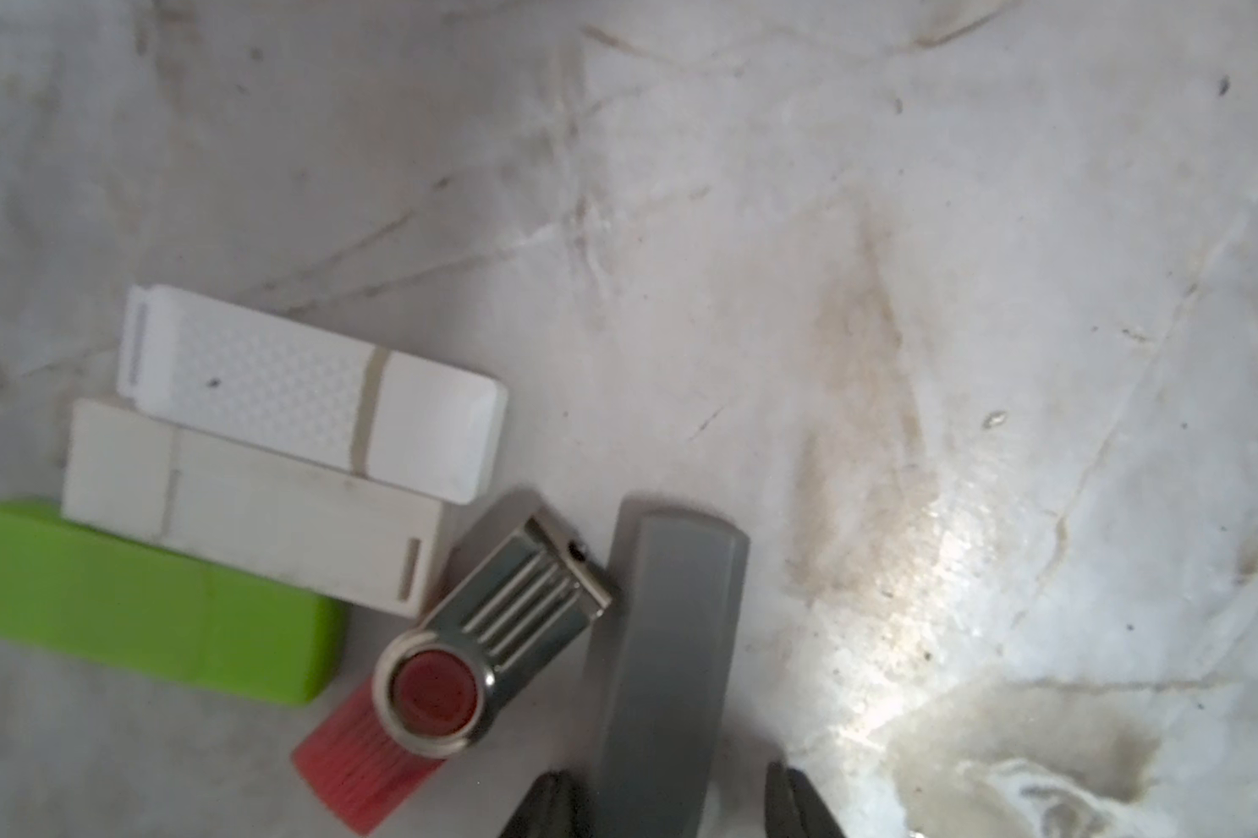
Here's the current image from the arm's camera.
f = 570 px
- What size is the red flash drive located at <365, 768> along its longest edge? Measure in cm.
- 5.1 centimetres
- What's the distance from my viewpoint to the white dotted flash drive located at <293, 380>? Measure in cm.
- 7.6 centimetres
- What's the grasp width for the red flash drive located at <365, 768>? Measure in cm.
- 1.6 centimetres
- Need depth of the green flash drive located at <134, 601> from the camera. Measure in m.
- 0.078 metres
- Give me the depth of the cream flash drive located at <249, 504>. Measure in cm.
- 7.7 centimetres
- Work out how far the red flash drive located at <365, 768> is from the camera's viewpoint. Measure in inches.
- 3.2 inches
